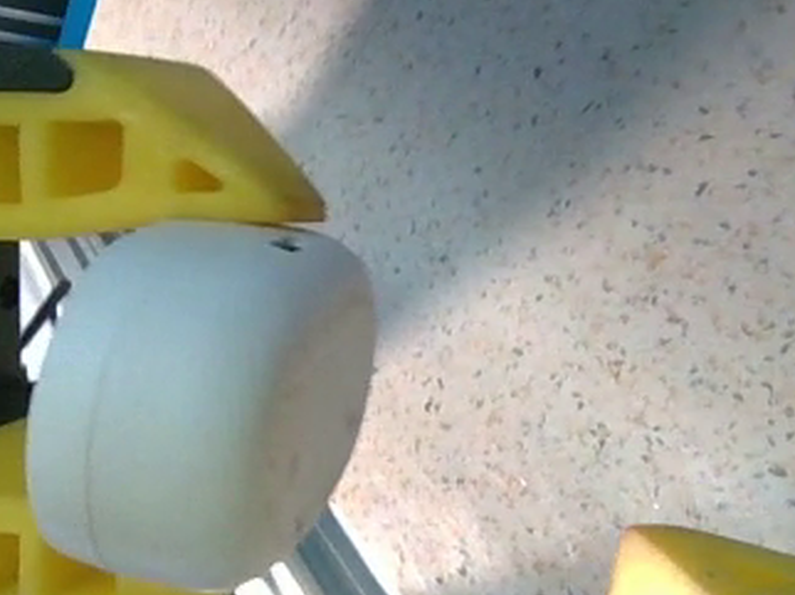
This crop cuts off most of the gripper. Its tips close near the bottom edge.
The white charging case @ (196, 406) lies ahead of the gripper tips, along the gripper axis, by 1.3 cm.
